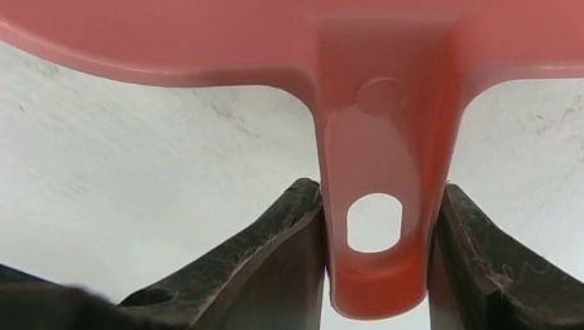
How much more depth does the spot at 569,112 have than the spot at 502,241? Reply in plain English.
79 mm, approximately.

Tell me how far into the scene the spot at 35,237 sits, measured from the camera. Reply in plain English.
That's 215 mm.

Depth estimate for the spot at 525,5, please. Reply in plain English.
The depth is 93 mm.

how much behind the spot at 409,26 is the spot at 129,99
Reply in plain English.
The gap is 63 mm.

The spot at 420,54 is how far from the camera? Reply in plain English.
95 mm from the camera.

how far away is the spot at 569,112 from the spot at 409,26
Reply in plain English.
105 mm or so.

